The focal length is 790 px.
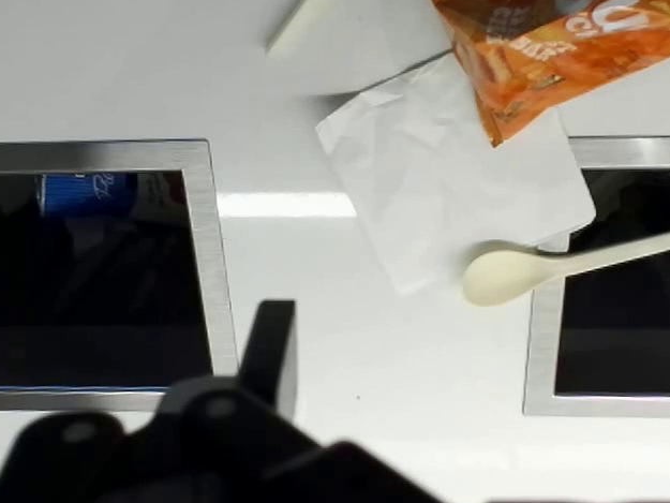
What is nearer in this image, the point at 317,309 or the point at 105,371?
the point at 317,309

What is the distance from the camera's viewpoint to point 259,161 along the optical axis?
436 millimetres

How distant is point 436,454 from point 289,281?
0.162 meters

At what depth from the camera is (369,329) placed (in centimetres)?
48.3

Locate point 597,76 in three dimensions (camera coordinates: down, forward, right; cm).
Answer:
(-8.0, 35.4, 12.0)

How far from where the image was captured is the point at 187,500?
11.4 centimetres

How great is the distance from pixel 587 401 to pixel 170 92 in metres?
0.314

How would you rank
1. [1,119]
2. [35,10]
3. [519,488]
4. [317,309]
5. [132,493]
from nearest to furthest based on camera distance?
[132,493], [35,10], [1,119], [317,309], [519,488]

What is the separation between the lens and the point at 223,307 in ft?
1.592

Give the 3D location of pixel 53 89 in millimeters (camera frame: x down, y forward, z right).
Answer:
(-87, 428, -151)

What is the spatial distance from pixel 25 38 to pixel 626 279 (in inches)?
14.26

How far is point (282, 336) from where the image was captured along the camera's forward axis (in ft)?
0.460

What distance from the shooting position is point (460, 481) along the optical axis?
1.759ft

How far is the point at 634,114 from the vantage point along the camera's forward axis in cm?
40.4

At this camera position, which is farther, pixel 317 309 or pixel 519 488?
pixel 519 488

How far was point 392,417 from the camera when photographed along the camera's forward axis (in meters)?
0.515

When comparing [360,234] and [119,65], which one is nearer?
[119,65]

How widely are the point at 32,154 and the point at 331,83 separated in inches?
6.83

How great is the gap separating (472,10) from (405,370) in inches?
9.53

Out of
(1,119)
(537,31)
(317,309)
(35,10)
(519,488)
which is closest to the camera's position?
(537,31)

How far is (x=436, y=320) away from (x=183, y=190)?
16.8 cm

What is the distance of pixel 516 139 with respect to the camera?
41.5 cm

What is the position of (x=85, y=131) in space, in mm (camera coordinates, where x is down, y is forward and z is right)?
(-66, 437, -137)
